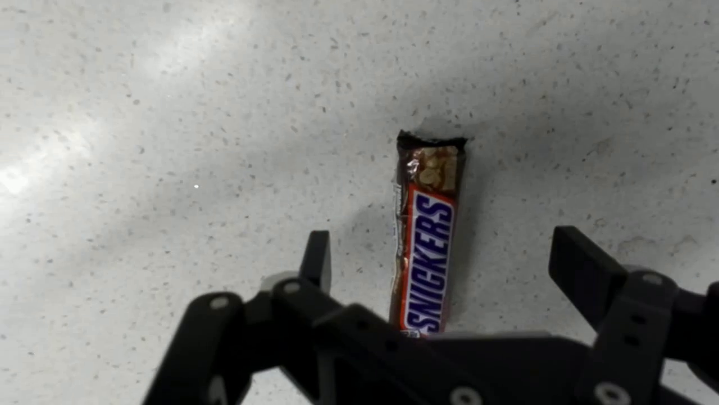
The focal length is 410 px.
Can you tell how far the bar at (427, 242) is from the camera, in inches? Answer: Depth: 7.9 inches.
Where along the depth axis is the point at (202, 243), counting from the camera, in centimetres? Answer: 22.0 centimetres or so.
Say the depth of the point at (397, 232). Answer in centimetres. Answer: Its depth is about 21.2 centimetres.
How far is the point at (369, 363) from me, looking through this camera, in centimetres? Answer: 8.2 centimetres or so.
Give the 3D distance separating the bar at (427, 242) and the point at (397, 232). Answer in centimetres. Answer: Approximately 1.8 centimetres.
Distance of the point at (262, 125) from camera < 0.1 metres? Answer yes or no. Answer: no
